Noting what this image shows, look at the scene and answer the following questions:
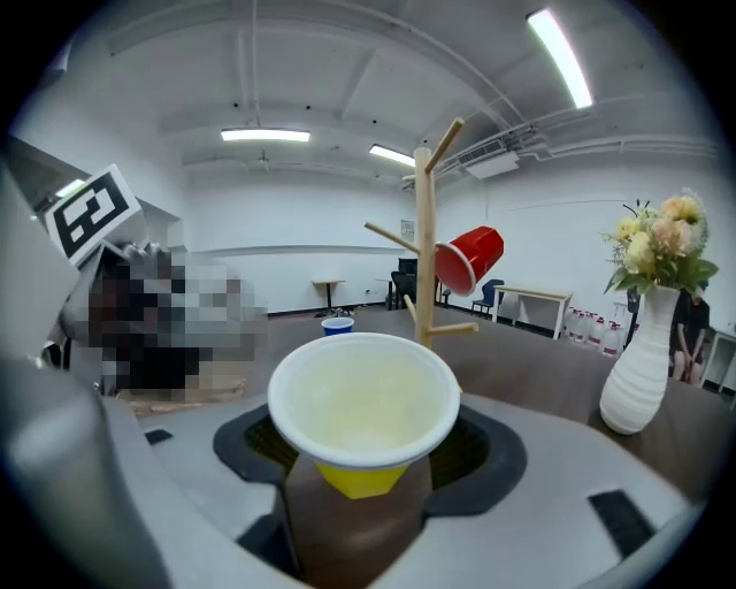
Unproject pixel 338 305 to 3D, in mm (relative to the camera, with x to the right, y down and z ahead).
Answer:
(-652, 74, 3894)

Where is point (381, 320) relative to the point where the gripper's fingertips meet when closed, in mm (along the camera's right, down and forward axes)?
(60, 18, 561)

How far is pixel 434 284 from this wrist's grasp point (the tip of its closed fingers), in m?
0.136

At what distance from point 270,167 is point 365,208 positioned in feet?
7.076

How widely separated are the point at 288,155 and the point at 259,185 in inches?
32.20

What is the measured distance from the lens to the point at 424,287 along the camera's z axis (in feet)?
0.613

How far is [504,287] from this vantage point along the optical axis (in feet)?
6.803

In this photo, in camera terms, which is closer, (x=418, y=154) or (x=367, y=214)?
(x=418, y=154)

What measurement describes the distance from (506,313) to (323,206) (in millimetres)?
4173

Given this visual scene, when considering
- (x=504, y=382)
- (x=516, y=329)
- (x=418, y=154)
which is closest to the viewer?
(x=418, y=154)

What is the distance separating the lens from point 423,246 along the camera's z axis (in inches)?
7.06

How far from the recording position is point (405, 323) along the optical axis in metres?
0.621

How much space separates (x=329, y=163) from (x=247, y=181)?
5.408 ft

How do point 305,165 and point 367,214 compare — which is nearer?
point 305,165

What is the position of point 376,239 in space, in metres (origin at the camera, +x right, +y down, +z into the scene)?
(0.213, -1.450, 3.895)

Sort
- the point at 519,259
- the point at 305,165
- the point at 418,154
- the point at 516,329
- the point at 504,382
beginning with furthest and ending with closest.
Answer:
1. the point at 305,165
2. the point at 519,259
3. the point at 516,329
4. the point at 504,382
5. the point at 418,154

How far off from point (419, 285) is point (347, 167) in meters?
3.859

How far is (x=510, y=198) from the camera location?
92.13 inches

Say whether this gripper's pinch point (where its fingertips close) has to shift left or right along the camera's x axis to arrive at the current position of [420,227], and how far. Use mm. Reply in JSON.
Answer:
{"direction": "right", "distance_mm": 66}

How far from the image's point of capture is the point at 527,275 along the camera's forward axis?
2.310 metres

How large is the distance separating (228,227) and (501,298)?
5079 mm

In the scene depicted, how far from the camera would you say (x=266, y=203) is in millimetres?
2853

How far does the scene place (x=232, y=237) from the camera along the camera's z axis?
9.019 ft

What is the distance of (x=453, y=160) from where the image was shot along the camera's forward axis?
2.557 m

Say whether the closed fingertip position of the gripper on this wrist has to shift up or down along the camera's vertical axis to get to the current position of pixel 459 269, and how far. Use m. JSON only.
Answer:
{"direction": "up", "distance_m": 0.089}

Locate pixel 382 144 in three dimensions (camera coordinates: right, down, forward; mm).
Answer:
(260, -2754, 2410)

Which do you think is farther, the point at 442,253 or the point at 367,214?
the point at 367,214
